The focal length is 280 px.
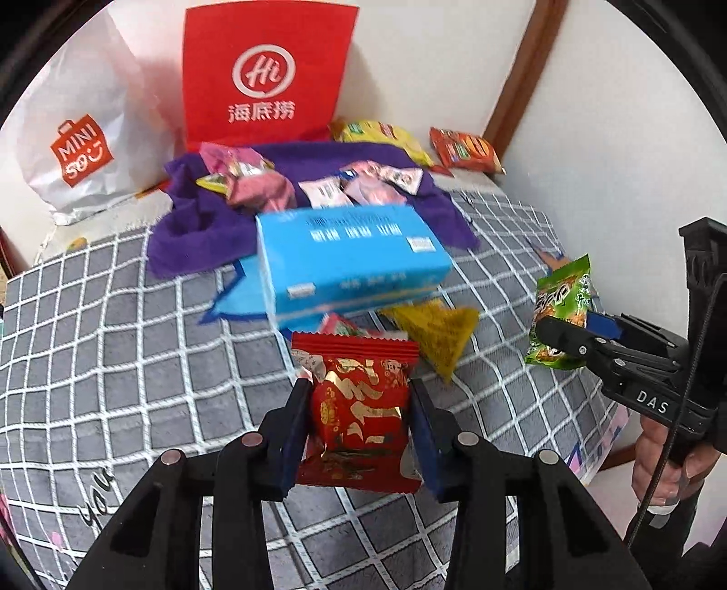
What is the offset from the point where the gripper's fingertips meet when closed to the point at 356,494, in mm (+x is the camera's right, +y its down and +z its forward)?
(-2, 87, 31)

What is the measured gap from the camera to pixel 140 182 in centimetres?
27.7

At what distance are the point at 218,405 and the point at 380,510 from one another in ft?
0.447

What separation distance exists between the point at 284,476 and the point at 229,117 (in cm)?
42.7

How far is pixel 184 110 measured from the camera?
0.815 feet

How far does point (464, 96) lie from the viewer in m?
0.473

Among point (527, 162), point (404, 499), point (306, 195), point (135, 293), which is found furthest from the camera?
point (527, 162)

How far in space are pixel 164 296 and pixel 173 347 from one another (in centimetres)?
5.8

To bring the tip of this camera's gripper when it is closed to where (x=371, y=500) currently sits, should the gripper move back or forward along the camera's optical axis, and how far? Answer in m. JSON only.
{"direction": "forward", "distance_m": 0.031}

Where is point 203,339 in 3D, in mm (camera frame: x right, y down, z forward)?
(-126, 20, 201)

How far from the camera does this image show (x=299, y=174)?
35.7cm

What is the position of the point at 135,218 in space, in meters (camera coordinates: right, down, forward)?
(-0.289, -0.124, 0.259)

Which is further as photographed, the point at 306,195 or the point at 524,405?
the point at 306,195

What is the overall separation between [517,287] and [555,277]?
6.38 inches

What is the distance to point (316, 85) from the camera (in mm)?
293

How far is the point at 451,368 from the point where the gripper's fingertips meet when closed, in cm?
10.8

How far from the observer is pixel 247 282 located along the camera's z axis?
0.241 meters

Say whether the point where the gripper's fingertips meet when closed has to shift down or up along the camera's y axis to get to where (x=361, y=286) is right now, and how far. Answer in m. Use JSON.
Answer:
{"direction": "up", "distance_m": 0.056}

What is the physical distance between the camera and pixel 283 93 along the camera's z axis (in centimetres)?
28.9

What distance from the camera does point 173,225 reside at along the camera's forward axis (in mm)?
219

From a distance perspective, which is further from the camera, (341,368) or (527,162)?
(527,162)

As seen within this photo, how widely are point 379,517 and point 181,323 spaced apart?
0.217 metres

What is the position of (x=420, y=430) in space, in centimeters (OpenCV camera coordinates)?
(2.1, 4.0, 8.8)

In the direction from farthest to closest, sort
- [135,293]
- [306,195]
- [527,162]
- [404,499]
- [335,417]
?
[527,162]
[306,195]
[135,293]
[404,499]
[335,417]

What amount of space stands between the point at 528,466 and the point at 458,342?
142 mm

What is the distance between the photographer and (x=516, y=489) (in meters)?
0.060
